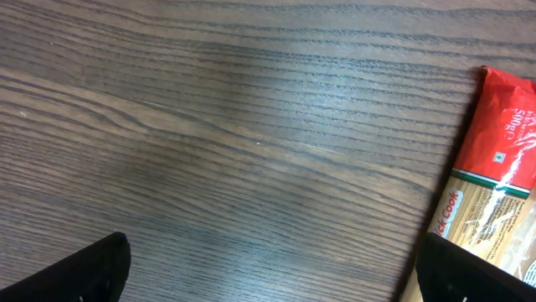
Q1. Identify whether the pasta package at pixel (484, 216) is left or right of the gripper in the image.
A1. right

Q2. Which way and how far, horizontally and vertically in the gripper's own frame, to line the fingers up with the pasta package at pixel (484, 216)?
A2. right: 5.3 inches, down: 1.5 inches

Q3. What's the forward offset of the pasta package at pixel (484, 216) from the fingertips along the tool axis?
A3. 2.4 inches

